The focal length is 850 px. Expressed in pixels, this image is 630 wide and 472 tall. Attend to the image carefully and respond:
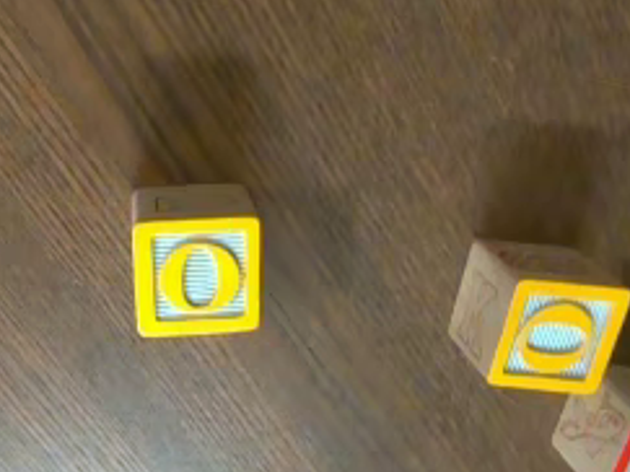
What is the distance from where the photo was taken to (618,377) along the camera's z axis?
0.261 meters

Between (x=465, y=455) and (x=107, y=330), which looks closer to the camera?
(x=107, y=330)

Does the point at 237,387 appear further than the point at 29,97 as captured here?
Yes

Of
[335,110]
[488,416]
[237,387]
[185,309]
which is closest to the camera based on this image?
[185,309]

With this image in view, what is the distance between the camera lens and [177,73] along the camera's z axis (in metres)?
0.215

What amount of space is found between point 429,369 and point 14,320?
0.402 feet

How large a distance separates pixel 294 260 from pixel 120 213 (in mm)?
50

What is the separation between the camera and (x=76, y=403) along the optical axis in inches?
9.44

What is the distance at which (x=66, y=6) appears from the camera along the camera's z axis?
0.670 ft

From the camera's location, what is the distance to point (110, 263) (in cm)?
22.7

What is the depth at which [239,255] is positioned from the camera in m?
0.202

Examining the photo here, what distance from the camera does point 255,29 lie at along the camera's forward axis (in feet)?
0.708

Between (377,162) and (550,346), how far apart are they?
6.5 cm

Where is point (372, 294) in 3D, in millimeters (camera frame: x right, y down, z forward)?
(15, 17, 247)

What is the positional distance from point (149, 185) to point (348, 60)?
60 mm

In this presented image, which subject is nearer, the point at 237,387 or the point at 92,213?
the point at 92,213

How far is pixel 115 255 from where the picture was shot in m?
0.227

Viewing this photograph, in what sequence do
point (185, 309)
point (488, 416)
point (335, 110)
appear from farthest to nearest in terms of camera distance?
point (488, 416)
point (335, 110)
point (185, 309)

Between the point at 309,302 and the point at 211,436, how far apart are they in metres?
0.052

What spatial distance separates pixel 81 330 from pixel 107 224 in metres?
0.033

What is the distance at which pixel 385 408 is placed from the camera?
0.260 m

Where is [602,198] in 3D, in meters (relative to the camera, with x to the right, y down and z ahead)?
(0.077, -0.010, 0.251)

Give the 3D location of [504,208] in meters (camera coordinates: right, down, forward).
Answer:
(0.050, -0.007, 0.246)
